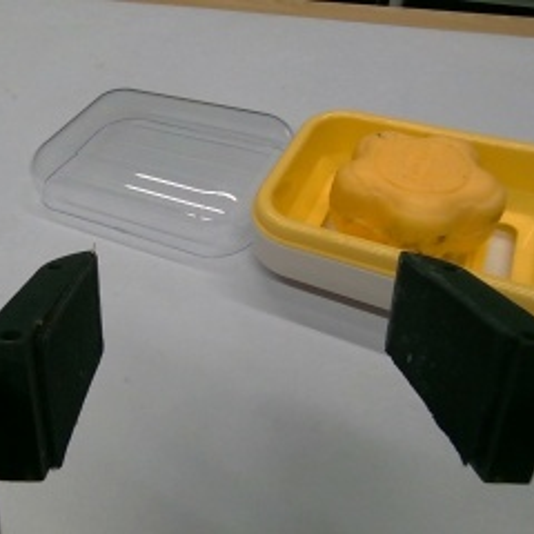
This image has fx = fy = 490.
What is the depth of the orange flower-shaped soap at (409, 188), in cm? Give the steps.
Actual span ≈ 6.1 cm
Opposite edges: (340, 171), (502, 211)
Apparent span = √((502 − 340)² + (211 − 171)²) = 167 px
Distance = focal length × actual span ÷ apparent span = 490 × 6.1 ÷ 167 = 17.9 cm
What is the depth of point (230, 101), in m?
0.322
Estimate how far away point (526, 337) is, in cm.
6.8
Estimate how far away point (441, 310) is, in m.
0.083
